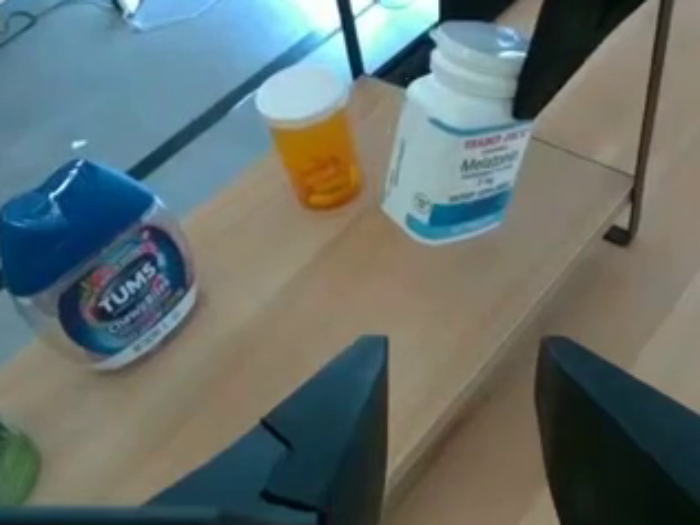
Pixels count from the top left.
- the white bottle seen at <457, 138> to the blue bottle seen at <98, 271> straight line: 146 mm.
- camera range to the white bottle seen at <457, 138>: 272 mm.
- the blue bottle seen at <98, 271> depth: 279 mm.
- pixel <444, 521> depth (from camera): 310 mm.
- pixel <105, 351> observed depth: 310 mm.
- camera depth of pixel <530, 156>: 392 mm.
